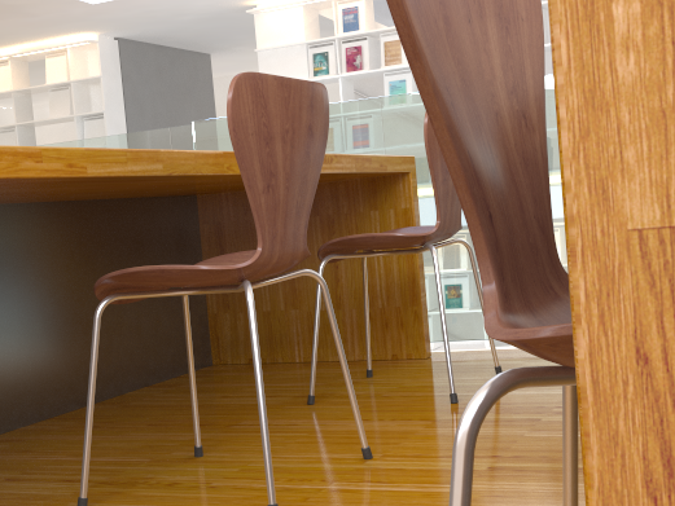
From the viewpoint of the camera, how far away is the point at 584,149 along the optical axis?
276mm

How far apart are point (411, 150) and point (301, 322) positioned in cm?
63

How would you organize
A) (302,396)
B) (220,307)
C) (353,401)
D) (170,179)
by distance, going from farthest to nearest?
(220,307), (302,396), (170,179), (353,401)

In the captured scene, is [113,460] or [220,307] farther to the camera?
[220,307]

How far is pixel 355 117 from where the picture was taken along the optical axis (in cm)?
359

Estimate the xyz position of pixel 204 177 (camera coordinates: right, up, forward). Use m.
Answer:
(-0.28, 0.16, 2.37)

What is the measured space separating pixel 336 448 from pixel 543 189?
4.86 feet

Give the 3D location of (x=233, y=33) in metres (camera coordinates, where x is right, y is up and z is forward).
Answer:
(-1.05, 2.21, 11.57)

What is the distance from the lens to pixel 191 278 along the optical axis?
183 cm

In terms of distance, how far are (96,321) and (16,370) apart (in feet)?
3.17

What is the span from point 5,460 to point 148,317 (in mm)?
1022

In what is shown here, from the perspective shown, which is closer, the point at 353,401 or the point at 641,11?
the point at 641,11

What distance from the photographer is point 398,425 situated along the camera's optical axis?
244 cm

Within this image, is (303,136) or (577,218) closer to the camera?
(577,218)

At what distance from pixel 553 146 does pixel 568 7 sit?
3.21 meters

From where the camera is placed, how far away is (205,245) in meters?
3.69

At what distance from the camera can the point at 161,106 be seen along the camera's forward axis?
1177cm

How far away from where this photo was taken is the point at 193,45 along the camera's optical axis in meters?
12.1

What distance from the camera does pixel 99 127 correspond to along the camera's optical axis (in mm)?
10940

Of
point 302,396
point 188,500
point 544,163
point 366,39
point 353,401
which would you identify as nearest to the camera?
point 544,163

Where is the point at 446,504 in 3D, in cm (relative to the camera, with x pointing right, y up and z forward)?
(17, -39, 177)

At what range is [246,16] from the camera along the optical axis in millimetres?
10697

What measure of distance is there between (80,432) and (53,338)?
0.37 meters
